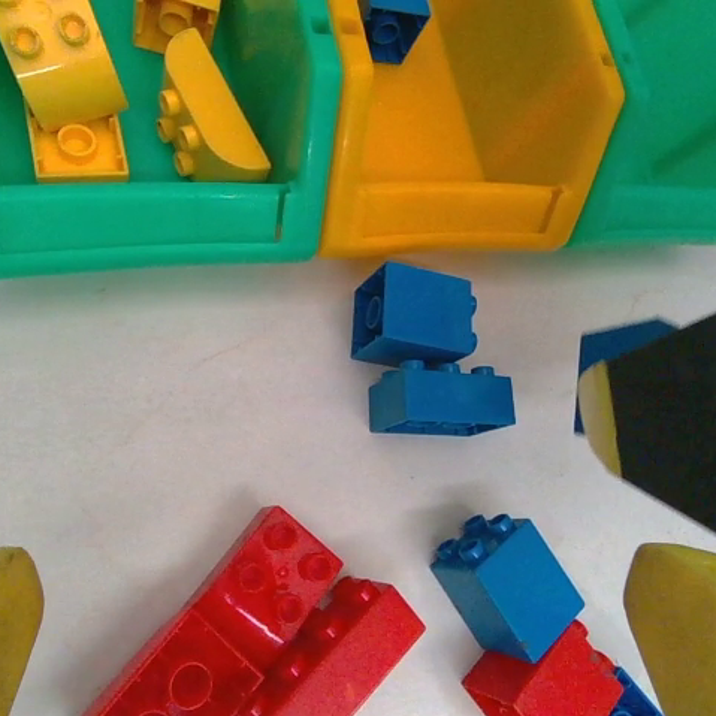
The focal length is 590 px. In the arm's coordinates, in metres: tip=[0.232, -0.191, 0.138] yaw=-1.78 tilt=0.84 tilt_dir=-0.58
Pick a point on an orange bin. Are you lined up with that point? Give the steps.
Orange bin: at (468, 145)
Going straight down, the gripper lands at: (199, 566)
Gap right in the picture ≈ 0.122 m
Gap up in the picture ≈ 0.199 m
Picture right, in the arm's axes = (cos(yaw), sin(yaw)) = (cos(-1.78), sin(-1.78)) = (-0.208, -0.978)
Picture up, in the arm's axes = (-sin(yaw), cos(yaw)) = (0.978, -0.208)
Move = gap right × picture right + gap up × picture up = 0.122 × (-0.208, -0.978) + 0.199 × (0.978, -0.208) = (0.169, -0.161) m
Target = tip + move = (0.232, -0.191) + (0.169, -0.161) = (0.401, -0.352) m
Length of the move = √(0.169² + (-0.161)²) = 0.233 m
Lined up (within 0.02 m)? 0.233 ≥ 0.02, so no
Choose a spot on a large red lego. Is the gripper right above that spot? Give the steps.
Large red lego: at (571, 683)
Going straight down, the gripper lands at: (199, 566)
Gap right in the picture ≈ 0.128 m
Gap up in the picture ≈ -0.041 m
Picture right, in the arm's axes = (cos(yaw), sin(yaw)) = (cos(-1.78), sin(-1.78)) = (-0.208, -0.978)
Picture up, in the arm's axes = (-sin(yaw), cos(yaw)) = (0.978, -0.208)
Move = gap right × picture right + gap up × picture up = 0.128 × (-0.208, -0.978) + (-0.041) × (0.978, -0.208) = (-0.067, -0.117) m
Target = tip + move = (0.232, -0.191) + (-0.067, -0.117) = (0.165, -0.308) m
Length of the move = √((-0.067)² + (-0.117)²) = 0.135 m
Lined up (within 0.02 m)? 0.135 ≥ 0.02, so no
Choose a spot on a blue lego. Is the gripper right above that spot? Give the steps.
Blue lego: at (498, 571)
Going straight down, the gripper lands at: (199, 566)
Gap right in the picture ≈ 0.100 m
Gap up in the picture ≈ -0.003 m
Picture right, in the arm's axes = (cos(yaw), sin(yaw)) = (cos(-1.78), sin(-1.78)) = (-0.208, -0.978)
Picture up, in the arm's axes = (-sin(yaw), cos(yaw)) = (0.978, -0.208)
Move = gap right × picture right + gap up × picture up = 0.100 × (-0.208, -0.978) + (-0.003) × (0.978, -0.208) = (-0.024, -0.097) m
Target = tip + move = (0.232, -0.191) + (-0.024, -0.097) = (0.208, -0.288) m
Length of the move = √((-0.024)² + (-0.097)²) = 0.100 m
Lined up (within 0.02 m)? 0.100 ≥ 0.02, so no
